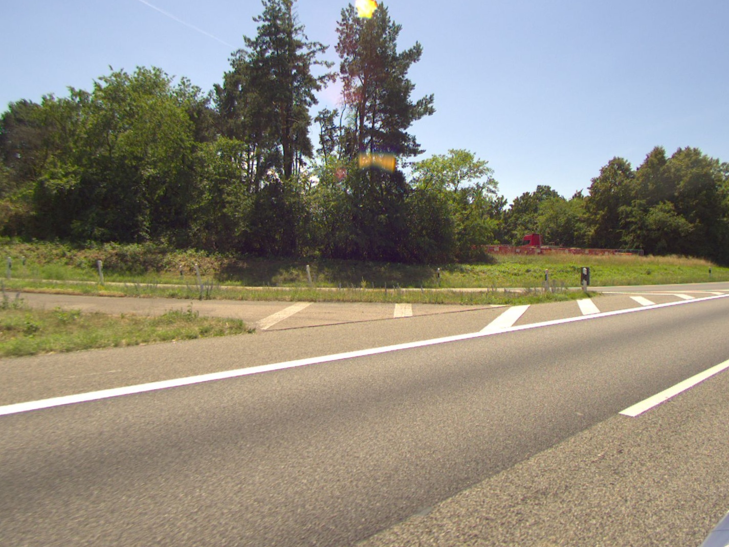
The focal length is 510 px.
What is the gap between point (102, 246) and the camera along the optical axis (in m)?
32.6

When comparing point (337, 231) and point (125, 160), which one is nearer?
point (337, 231)

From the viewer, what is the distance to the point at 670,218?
7404 centimetres

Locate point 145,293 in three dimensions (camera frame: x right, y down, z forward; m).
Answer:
(-7.12, 0.63, 16.10)

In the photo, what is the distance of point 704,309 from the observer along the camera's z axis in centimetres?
1528

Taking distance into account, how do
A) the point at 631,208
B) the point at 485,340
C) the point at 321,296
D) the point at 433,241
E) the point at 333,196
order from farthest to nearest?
the point at 631,208 → the point at 433,241 → the point at 333,196 → the point at 321,296 → the point at 485,340

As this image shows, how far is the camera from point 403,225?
1338 inches

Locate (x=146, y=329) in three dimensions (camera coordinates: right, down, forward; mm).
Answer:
(-3950, 972, 9004)

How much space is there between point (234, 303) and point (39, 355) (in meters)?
7.18

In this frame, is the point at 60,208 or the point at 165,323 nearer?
the point at 165,323

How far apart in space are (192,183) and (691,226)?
6862 centimetres

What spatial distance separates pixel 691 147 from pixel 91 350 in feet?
293

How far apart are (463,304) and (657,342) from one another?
6.57 m

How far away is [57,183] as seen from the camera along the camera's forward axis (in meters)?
35.3

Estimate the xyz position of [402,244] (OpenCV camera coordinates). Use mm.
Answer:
(2650, -1945, 35735)

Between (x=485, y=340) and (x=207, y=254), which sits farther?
(x=207, y=254)

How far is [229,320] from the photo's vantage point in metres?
9.93

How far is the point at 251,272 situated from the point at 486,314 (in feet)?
62.6

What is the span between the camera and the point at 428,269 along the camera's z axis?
32451 millimetres

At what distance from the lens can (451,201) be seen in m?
38.9

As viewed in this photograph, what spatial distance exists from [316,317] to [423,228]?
27350 millimetres

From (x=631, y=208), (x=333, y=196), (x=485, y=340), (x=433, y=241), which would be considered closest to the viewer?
(x=485, y=340)

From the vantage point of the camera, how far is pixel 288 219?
3377 cm
